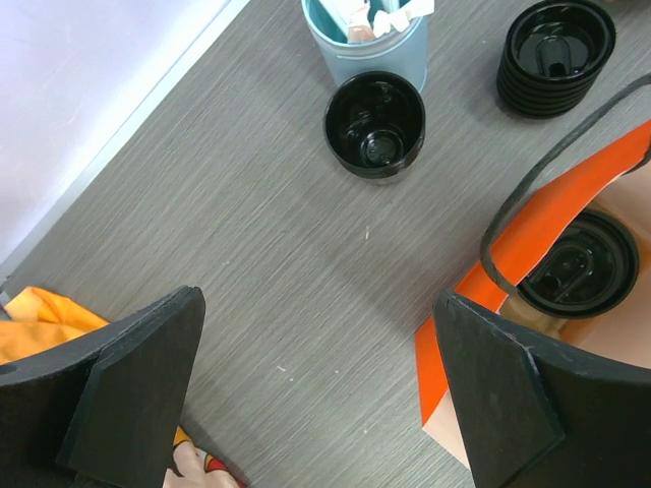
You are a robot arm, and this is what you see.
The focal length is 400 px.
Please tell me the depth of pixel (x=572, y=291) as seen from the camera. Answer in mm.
309 millimetres
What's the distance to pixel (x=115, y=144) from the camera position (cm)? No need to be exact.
55 centimetres
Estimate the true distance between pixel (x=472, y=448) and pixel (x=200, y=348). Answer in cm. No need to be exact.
44 centimetres
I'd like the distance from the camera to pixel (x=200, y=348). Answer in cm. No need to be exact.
50 centimetres
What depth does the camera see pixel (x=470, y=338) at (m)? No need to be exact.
0.11 metres
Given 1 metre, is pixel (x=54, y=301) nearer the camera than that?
Yes
